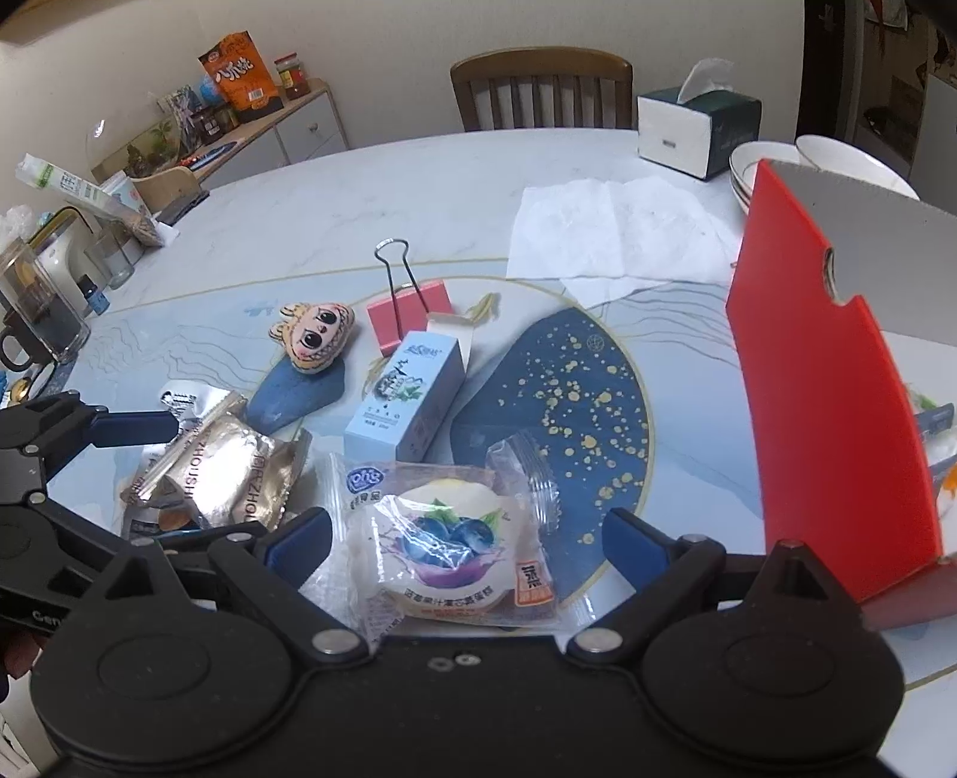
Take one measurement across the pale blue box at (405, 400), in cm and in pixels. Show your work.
True size ≈ 4.0 cm
Edge pixels: (374, 384), (442, 420)
Size in pixels = sqrt((442 - 374)^2 + (420 - 384)^2) = 77 px
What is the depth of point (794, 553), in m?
0.074
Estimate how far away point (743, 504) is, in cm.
18.1
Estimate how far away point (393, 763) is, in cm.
3.6
